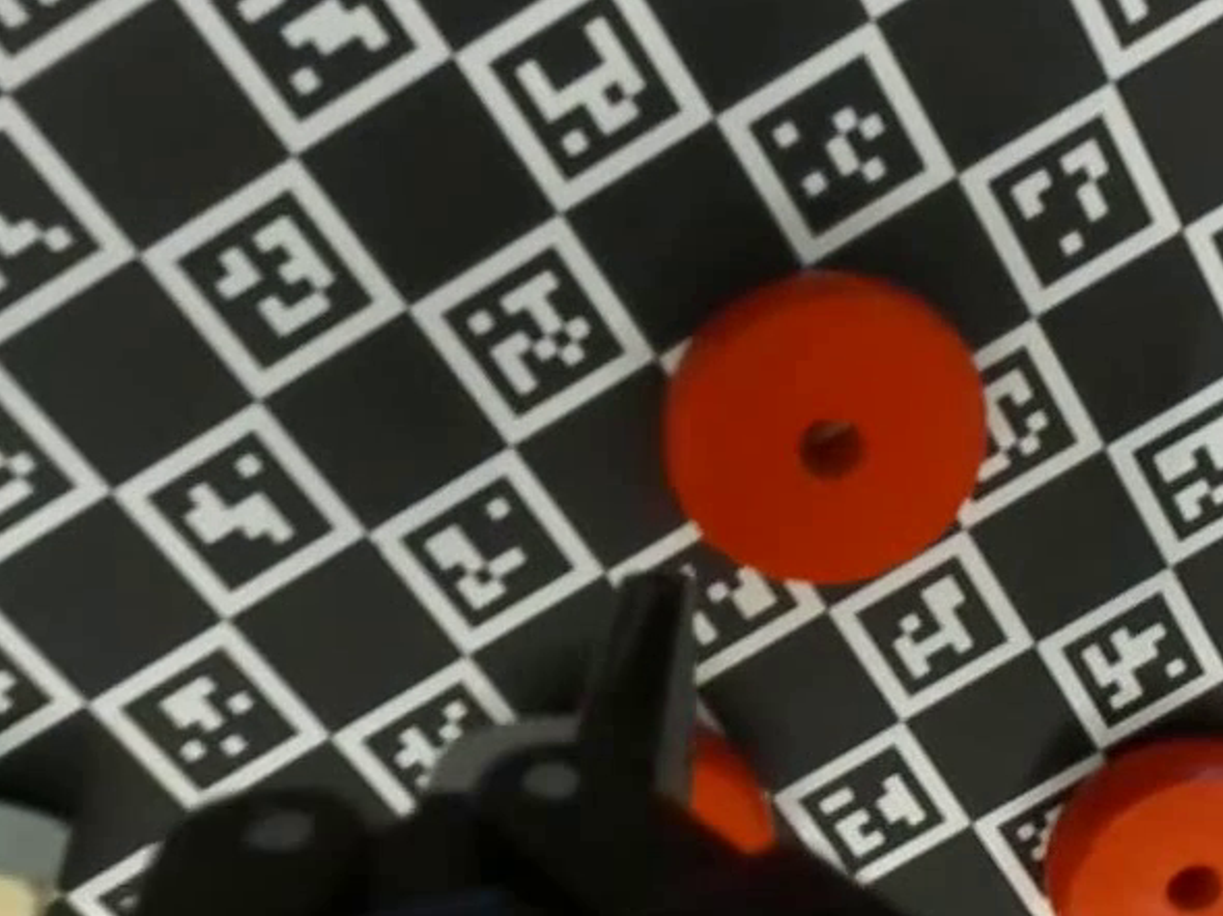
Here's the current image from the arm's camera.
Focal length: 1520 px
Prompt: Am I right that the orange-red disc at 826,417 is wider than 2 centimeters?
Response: yes

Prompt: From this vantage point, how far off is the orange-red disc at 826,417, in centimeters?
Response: The orange-red disc at 826,417 sits about 17.0 centimeters away.

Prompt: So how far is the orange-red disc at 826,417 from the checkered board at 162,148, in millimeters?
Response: About 76 millimeters.

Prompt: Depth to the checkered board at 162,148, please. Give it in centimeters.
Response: The camera is 15.9 centimeters from the checkered board at 162,148.

